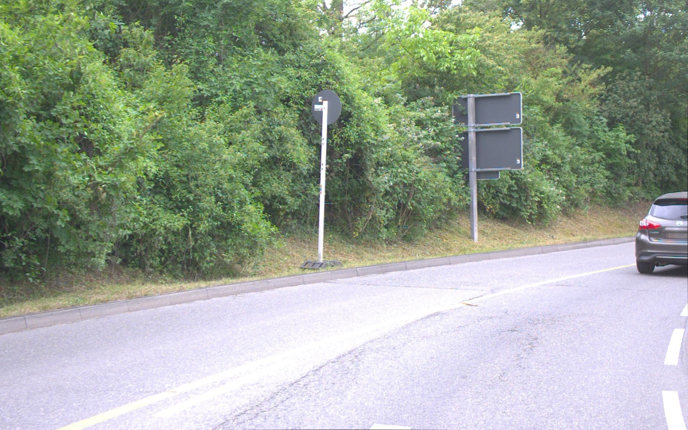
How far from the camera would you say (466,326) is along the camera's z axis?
13948 mm

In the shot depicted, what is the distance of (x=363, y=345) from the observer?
12.0 m

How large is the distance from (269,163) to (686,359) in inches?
391

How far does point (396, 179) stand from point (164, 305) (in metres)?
10.5

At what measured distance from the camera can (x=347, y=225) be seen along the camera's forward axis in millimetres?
25347

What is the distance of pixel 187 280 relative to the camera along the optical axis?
18.2m

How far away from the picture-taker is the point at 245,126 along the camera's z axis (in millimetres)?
19413

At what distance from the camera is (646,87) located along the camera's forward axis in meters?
40.2

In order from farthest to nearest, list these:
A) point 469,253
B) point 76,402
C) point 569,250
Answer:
point 569,250 > point 469,253 > point 76,402

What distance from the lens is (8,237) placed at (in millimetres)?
15922

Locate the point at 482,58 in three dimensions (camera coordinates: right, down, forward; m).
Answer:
(3.48, -3.74, 30.46)

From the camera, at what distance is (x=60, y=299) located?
48.1 ft

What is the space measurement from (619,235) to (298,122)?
1393 cm

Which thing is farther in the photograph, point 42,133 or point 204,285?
point 204,285

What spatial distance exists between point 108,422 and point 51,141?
21.0 ft

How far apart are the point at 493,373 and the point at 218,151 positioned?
336 inches

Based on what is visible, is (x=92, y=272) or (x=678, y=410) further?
(x=92, y=272)

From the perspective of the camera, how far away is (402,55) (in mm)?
32392

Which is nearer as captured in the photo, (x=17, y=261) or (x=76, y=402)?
(x=76, y=402)

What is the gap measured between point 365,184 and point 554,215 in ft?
34.4

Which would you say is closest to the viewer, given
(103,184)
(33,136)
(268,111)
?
(33,136)

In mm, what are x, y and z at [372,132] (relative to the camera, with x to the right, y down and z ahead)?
(598, -1504, 23863)

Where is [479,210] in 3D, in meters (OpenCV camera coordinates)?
(3.58, 0.00, 31.93)
